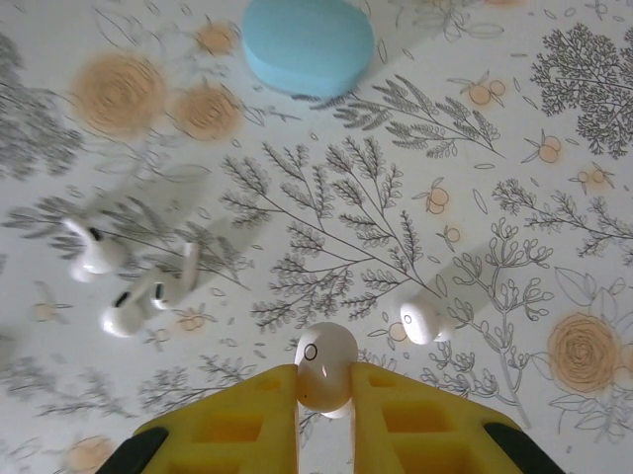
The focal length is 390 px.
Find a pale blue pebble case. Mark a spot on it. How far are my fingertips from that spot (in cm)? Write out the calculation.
Where the fingertips would meet: at (324, 383), depth ≈ 9.3 cm
Pale blue pebble case: at (308, 40), depth ≈ 16.7 cm
Forward = object depth − fingertip depth = 16.7 − 9.3 = 7.4 cm
Right of the fingertips ≈ -0.6 cm
Down from the fingertips ≈ -12.1 cm
Straight-line distance = √(forward² + right² + down²) = √(7.4² + (-0.6)² + (-12.1)²) = 14.2 cm
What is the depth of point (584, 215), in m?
0.201
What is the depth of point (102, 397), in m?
0.166
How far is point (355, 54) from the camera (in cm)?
16.9
